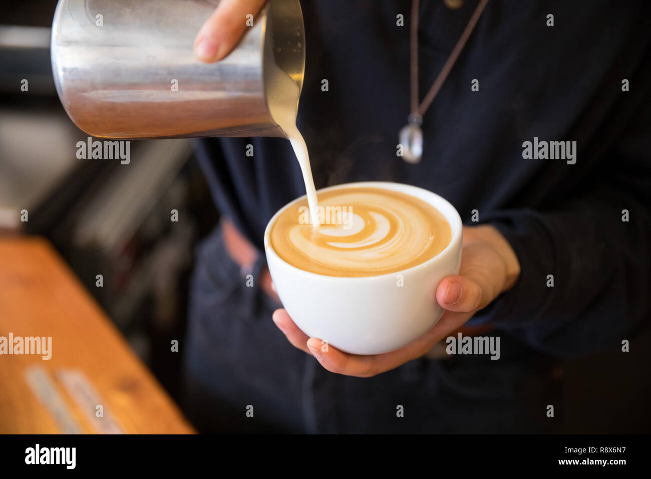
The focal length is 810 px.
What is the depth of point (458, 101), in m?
0.584
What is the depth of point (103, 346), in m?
0.613
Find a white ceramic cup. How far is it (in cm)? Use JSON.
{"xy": [368, 296], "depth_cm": 43.8}
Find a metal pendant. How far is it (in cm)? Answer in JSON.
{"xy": [411, 142], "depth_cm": 58.8}
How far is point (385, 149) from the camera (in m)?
0.605
